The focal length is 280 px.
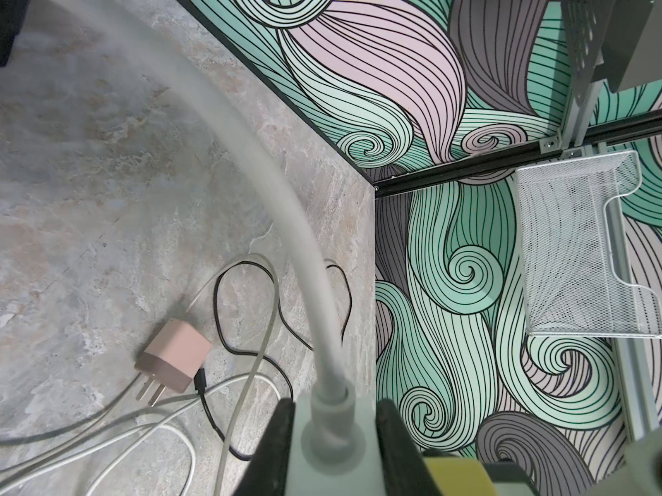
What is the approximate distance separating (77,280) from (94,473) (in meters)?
0.132

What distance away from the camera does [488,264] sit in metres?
0.583

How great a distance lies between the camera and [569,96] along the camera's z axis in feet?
1.418

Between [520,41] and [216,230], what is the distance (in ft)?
1.474

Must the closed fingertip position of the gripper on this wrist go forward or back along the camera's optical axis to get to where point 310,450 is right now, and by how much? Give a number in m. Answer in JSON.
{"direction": "back", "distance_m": 0.026}

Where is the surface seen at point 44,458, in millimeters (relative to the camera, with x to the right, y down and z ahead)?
(-189, 130, 181)

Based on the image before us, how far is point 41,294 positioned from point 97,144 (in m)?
0.115

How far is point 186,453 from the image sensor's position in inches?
10.02

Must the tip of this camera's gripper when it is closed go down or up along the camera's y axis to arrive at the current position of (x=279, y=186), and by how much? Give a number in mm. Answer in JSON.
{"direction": "up", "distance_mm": 67}

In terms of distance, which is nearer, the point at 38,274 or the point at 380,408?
the point at 380,408

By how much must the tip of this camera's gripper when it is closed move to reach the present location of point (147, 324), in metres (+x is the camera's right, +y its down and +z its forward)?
(-0.160, 0.010, 0.147)

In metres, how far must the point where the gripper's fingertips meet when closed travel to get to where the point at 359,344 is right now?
0.472

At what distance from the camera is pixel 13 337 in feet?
0.582

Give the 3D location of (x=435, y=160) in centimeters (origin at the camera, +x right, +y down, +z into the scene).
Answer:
(23.8, -18.5, 63.7)

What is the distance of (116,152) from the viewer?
0.237 metres

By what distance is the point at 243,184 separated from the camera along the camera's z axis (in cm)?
34.5

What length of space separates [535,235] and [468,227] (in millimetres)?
142

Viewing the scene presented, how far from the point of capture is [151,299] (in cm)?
24.6

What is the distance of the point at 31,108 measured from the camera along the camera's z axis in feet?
0.643

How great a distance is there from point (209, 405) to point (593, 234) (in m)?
0.615

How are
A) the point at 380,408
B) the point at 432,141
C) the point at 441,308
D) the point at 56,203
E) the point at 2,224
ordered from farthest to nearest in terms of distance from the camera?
the point at 441,308
the point at 432,141
the point at 56,203
the point at 2,224
the point at 380,408

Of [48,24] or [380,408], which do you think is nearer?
[380,408]

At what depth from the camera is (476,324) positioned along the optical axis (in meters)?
0.575

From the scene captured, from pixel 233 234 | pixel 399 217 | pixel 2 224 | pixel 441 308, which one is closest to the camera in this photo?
pixel 2 224

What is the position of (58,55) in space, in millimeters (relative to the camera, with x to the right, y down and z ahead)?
(-203, -135, 211)

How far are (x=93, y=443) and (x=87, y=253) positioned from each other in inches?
5.18
